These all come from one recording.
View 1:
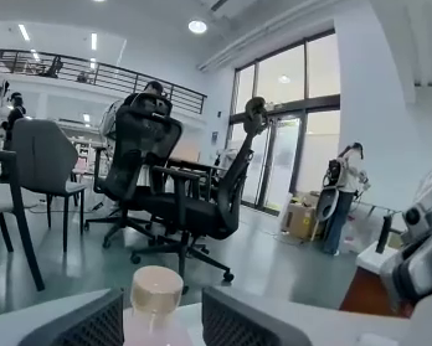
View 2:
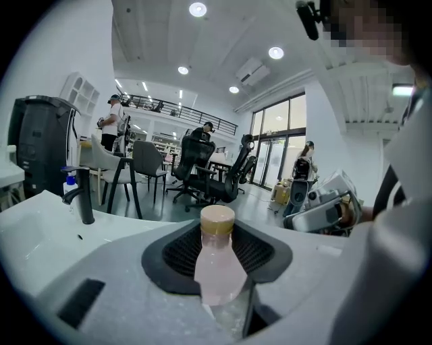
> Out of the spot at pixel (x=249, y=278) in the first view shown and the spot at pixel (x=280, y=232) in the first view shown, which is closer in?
the spot at pixel (x=249, y=278) in the first view shown
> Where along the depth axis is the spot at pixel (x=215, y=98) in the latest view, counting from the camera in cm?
600 centimeters
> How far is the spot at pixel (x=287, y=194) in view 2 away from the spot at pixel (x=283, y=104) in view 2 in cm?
434 centimeters
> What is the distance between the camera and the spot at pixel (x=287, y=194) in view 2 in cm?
261 centimeters
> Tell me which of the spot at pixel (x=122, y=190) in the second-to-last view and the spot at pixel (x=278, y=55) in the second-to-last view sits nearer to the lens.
the spot at pixel (x=122, y=190) in the second-to-last view
